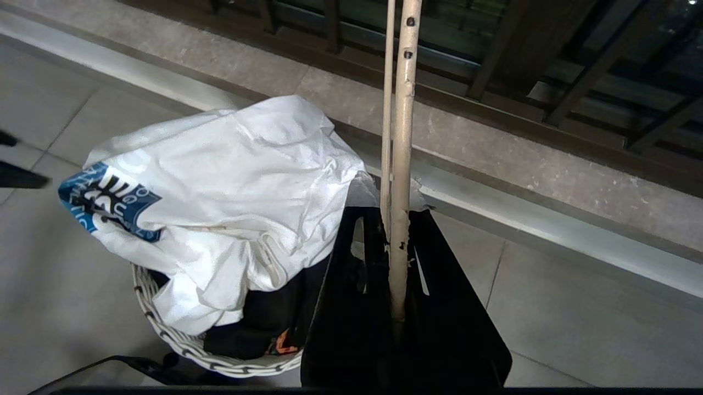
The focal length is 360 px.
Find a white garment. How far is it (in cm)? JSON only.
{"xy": [216, 188], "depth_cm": 48.7}
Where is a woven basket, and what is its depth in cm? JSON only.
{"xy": [269, 365], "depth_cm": 44.1}
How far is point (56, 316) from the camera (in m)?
0.815
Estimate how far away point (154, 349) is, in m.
0.778
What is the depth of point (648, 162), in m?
0.544
